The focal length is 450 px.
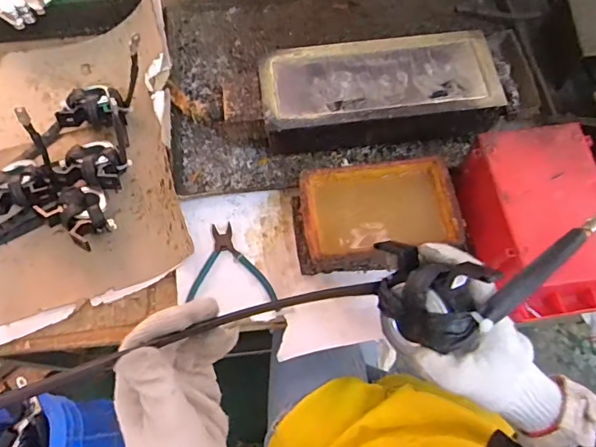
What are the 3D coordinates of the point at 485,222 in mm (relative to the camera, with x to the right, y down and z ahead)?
(240, -1, 574)

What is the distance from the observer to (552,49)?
78.2 cm

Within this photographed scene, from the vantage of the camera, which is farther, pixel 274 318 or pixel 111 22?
pixel 111 22

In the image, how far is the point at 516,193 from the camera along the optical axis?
539 mm

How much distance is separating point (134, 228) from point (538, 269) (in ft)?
1.81

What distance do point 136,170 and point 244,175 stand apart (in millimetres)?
181

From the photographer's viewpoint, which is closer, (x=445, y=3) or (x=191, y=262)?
(x=191, y=262)

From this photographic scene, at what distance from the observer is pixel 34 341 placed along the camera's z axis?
635 mm

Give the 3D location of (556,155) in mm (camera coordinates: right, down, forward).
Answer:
(325, -85, 564)

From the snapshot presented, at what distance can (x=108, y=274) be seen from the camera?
0.67 m

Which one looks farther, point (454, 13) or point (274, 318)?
point (454, 13)

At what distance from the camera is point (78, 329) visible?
2.099ft

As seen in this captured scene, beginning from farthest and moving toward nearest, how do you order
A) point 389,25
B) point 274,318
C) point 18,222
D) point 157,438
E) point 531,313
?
point 389,25, point 18,222, point 274,318, point 531,313, point 157,438

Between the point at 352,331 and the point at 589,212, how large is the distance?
317 mm

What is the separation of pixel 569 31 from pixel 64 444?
0.92 m

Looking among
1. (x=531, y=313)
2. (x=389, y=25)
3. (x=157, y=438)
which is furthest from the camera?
(x=389, y=25)

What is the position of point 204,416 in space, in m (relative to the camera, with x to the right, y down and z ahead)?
(-0.068, 0.142, 0.331)

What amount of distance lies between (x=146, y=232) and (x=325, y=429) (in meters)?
0.38

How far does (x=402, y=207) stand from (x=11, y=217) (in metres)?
0.59

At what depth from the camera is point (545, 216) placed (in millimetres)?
529

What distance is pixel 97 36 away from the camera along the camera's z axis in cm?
82.3

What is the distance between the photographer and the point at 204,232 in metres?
0.66

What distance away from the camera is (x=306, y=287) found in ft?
2.04
